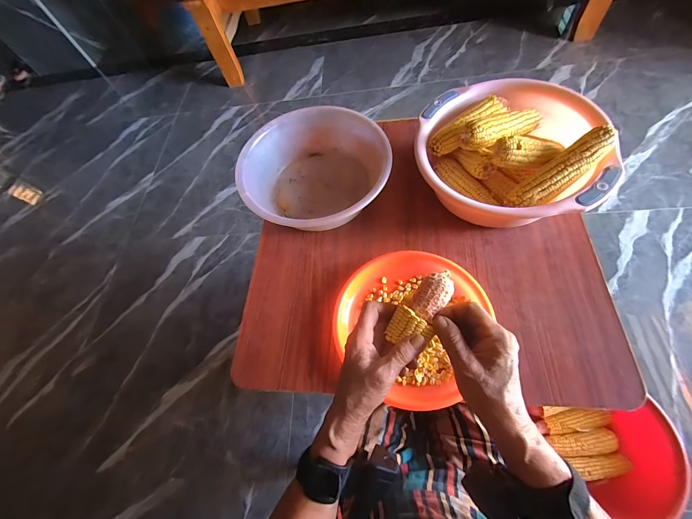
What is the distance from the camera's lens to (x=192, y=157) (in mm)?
1332

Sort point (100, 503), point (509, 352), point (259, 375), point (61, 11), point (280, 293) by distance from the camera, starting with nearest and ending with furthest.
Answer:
point (509, 352)
point (259, 375)
point (280, 293)
point (100, 503)
point (61, 11)

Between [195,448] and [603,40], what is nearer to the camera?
[195,448]

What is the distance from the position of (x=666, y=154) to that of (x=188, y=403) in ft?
6.346

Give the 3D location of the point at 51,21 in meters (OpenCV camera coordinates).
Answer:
(-1.535, -1.240, 1.526)

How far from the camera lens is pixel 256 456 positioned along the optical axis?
786 millimetres

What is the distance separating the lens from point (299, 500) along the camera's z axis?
11.07 inches

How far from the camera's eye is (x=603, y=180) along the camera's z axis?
1.373 ft

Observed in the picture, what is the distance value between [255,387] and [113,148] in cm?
145.5

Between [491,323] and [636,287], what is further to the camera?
[636,287]

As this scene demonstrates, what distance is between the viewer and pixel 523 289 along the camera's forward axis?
1.535 ft

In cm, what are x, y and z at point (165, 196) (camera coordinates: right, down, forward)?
(-77.1, -27.1, 125.4)

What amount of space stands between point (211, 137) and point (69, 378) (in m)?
1.072

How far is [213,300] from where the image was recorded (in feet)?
3.314

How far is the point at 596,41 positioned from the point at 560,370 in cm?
180.4

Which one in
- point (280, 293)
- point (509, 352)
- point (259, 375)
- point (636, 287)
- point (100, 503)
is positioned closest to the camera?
point (509, 352)

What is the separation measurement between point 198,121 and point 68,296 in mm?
915

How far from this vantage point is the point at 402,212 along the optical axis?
21.93 inches

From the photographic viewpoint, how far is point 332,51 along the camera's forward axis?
1.592m

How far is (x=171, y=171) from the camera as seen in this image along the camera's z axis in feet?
4.284

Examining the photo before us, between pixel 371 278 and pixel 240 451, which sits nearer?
pixel 371 278

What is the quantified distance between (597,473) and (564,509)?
692 mm

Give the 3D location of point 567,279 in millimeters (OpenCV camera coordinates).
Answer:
(350, 31, 463)
